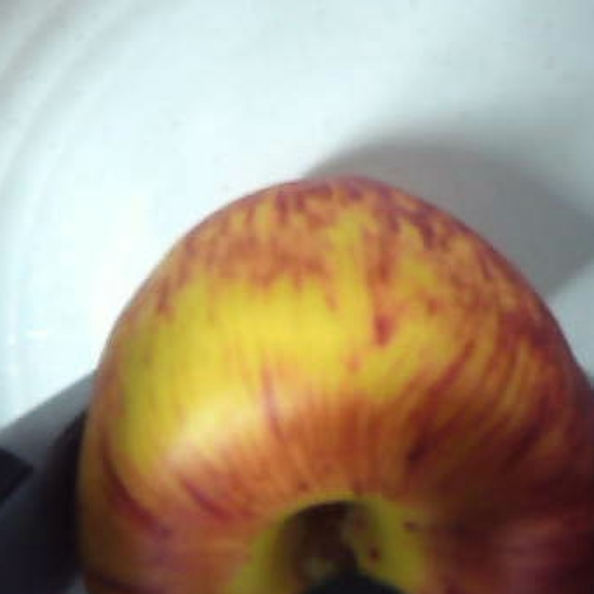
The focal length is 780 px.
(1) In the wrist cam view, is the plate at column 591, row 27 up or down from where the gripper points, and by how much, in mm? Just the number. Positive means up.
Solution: 55
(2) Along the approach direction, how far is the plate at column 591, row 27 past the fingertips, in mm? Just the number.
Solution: 18
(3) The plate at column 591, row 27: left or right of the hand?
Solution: right
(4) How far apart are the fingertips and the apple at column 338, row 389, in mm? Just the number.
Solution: 57
